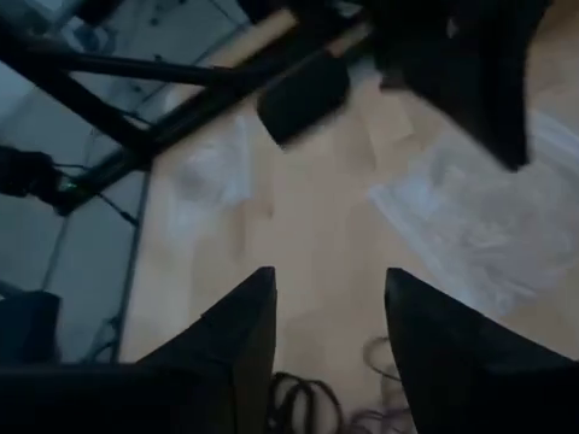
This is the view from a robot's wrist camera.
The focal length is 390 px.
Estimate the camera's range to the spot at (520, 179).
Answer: 30.4 centimeters
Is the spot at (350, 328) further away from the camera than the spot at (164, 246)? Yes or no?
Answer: no
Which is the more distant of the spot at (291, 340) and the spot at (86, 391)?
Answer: the spot at (291, 340)
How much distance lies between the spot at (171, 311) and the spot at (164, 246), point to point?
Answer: 10.9 centimeters
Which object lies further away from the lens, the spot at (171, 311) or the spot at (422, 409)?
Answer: the spot at (171, 311)
